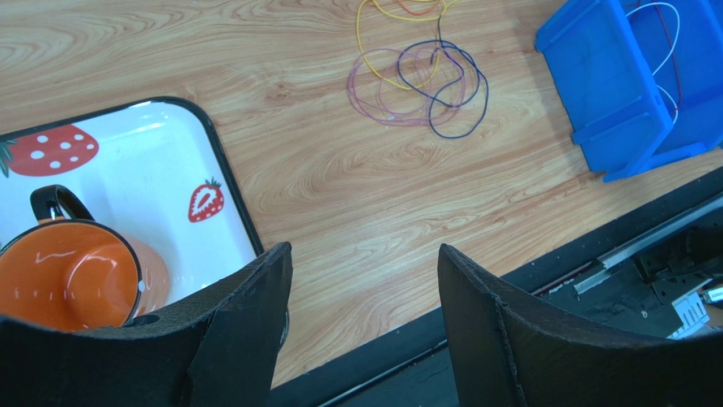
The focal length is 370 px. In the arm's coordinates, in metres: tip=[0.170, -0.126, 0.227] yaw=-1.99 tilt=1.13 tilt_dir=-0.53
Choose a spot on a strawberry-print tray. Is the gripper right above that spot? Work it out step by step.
Strawberry-print tray: at (170, 169)
Spot straight below the gripper: (311, 278)
Gap right in the image: about -0.137 m
Gap up in the image: about 0.096 m
Image right, in the arm's axes = (cos(yaw), sin(yaw)) = (cos(-1.99), sin(-1.99)) = (-0.407, -0.913)
Image up, in the arm's axes = (-sin(yaw), cos(yaw)) = (0.913, -0.407)
Move = gap right * image right + gap up * image up = -0.137 * (-0.407, -0.913) + 0.096 * (0.913, -0.407) = (0.143, 0.086) m
Goal = tip + move = (0.170, -0.126) + (0.143, 0.086) = (0.313, -0.040) m
Length of the move = sqrt(0.143^2 + 0.086^2) = 0.167 m
Lined up (within 0.02 m)? 0.167 >= 0.02, so no
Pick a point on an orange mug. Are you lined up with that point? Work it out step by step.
Orange mug: at (72, 276)
Spot straight below the gripper: (311, 278)
Gap right in the image: about -0.196 m
Gap up in the image: about -0.004 m
Image right, in the arm's axes = (cos(yaw), sin(yaw)) = (cos(-1.99), sin(-1.99)) = (-0.407, -0.913)
Image up, in the arm's axes = (-sin(yaw), cos(yaw)) = (0.913, -0.407)
Move = gap right * image right + gap up * image up = -0.196 * (-0.407, -0.913) + (-0.004) * (0.913, -0.407) = (0.076, 0.181) m
Goal = tip + move = (0.170, -0.126) + (0.076, 0.181) = (0.246, 0.055) m
Length of the move = sqrt(0.076^2 + 0.181^2) = 0.196 m
Lined up (within 0.02 m)? 0.196 >= 0.02, so no
